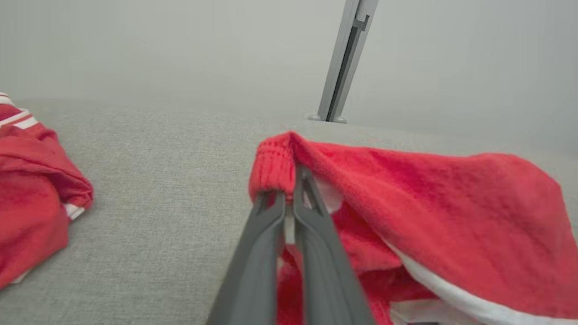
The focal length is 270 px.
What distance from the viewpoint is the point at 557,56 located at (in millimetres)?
698

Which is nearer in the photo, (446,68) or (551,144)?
(446,68)

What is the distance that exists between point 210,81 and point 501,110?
2.755 ft

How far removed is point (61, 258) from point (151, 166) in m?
0.110

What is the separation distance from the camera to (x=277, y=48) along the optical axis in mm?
633

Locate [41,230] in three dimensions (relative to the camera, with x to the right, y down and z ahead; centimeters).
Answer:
(-15.5, 4.3, 17.0)

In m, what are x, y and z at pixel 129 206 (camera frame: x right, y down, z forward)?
(-0.130, 0.036, 0.225)

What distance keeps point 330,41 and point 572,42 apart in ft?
2.206

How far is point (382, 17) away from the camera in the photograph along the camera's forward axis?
2.043ft

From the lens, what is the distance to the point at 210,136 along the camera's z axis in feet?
1.109

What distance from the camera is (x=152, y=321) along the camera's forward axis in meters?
0.161

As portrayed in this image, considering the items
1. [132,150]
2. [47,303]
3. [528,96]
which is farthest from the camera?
[528,96]

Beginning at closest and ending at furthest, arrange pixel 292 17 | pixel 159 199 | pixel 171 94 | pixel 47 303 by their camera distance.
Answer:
1. pixel 47 303
2. pixel 159 199
3. pixel 292 17
4. pixel 171 94

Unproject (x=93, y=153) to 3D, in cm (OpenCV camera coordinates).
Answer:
(-19.7, -0.9, 27.5)

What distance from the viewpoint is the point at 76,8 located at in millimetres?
541

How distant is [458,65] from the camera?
0.701 m

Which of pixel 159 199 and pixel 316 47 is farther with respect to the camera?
pixel 316 47

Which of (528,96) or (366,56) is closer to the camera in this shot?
(366,56)

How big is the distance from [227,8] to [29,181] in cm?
52.7

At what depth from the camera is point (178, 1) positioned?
55.5cm

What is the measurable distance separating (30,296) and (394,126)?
815 mm

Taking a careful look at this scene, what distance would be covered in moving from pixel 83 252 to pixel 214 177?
117 mm

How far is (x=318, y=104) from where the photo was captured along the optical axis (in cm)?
72.9
